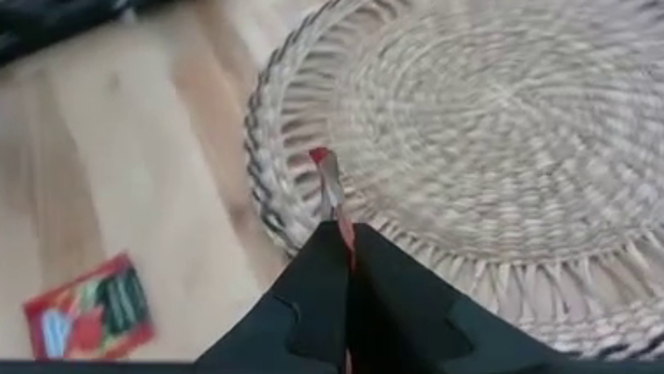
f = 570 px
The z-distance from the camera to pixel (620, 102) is 0.392m.
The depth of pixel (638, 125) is 0.380m.
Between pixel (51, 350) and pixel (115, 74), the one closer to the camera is pixel (51, 350).
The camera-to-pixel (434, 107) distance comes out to 0.408m.
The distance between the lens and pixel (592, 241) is 0.339m.
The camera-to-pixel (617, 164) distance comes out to 0.366m.
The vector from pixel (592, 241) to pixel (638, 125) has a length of 0.095m.
